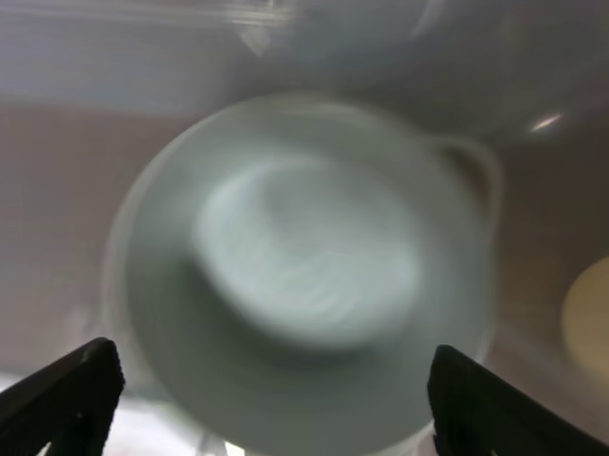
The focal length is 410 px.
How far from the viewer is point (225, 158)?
0.177m

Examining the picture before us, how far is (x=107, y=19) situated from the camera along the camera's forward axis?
0.188 meters

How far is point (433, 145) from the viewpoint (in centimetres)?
18.8

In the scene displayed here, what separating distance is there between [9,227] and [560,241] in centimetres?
25.9

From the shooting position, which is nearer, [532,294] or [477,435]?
[477,435]

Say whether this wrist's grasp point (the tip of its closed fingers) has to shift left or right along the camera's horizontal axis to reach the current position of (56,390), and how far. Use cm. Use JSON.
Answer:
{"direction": "left", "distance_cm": 3.6}

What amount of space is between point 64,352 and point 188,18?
0.174 m

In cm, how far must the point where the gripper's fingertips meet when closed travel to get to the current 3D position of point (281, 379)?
9.7

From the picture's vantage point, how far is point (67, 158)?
0.189m

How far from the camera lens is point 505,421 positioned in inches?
2.64

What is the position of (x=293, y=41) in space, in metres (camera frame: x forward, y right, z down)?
(0.187, -0.005, -0.085)

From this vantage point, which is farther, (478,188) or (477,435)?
(478,188)

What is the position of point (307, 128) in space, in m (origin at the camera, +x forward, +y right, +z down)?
(0.169, 0.001, -0.041)

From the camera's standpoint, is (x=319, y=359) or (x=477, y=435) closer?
(x=477, y=435)

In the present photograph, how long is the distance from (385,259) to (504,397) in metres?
0.110

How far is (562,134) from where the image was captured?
0.187m

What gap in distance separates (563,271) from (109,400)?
0.187 metres

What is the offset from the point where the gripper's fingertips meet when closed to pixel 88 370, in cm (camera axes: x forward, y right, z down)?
(-1.4, -3.6, -0.5)

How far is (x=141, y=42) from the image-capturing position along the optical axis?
18.8 centimetres

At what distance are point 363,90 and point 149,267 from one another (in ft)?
0.410

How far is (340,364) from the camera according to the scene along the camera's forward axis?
18.6 cm

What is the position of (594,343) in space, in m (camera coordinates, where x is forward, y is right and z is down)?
(0.185, 0.123, 0.049)

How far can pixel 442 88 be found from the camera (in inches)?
7.35

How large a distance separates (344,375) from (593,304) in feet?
0.361

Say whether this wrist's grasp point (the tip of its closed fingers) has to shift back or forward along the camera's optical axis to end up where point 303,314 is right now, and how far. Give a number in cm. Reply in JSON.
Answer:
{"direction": "forward", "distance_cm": 8.9}
